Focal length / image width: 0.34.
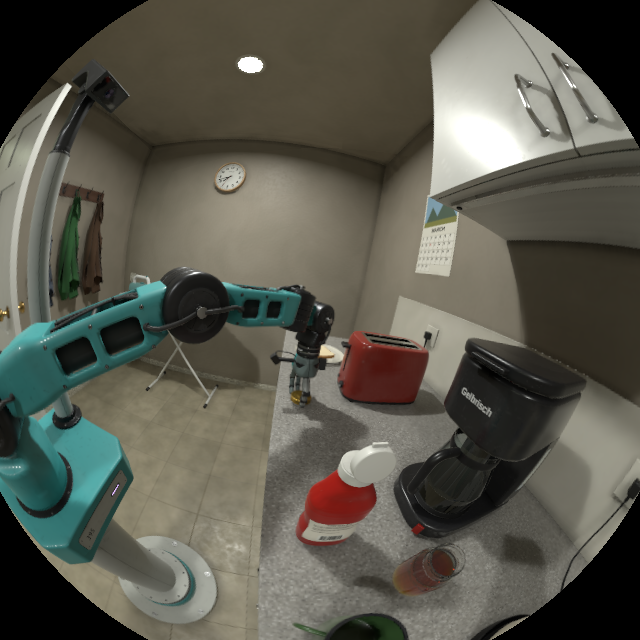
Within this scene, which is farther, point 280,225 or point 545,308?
point 280,225

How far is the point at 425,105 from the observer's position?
2.411 feet

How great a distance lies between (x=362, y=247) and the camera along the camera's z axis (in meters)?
1.877

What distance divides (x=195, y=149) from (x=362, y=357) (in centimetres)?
240.3

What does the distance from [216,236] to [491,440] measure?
6.938ft

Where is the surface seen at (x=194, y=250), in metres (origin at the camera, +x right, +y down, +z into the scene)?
(-1.160, -0.642, 1.724)

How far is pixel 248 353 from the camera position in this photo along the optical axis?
201.8 centimetres

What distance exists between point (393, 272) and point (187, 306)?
1341 mm

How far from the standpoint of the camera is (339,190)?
1726 millimetres

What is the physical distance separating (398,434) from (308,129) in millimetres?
2040

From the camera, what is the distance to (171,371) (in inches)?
76.33

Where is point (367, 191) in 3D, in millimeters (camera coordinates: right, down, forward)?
(438, -1185, 1747)

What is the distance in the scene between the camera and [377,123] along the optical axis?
1.070 meters

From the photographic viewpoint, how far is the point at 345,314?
2016 mm

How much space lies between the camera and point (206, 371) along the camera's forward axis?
79.62 inches

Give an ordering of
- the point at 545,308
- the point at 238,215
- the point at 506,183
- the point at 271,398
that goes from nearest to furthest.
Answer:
1. the point at 506,183
2. the point at 545,308
3. the point at 238,215
4. the point at 271,398

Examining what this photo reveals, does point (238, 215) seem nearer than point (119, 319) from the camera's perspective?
No

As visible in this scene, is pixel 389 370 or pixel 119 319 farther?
pixel 389 370

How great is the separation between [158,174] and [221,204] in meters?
0.914

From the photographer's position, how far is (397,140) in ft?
3.996

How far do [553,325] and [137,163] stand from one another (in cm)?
308.9

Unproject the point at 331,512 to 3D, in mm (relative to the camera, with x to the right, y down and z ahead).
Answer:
(12, 202, 167)

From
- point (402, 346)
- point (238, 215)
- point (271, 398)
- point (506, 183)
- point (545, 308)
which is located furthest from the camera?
point (271, 398)
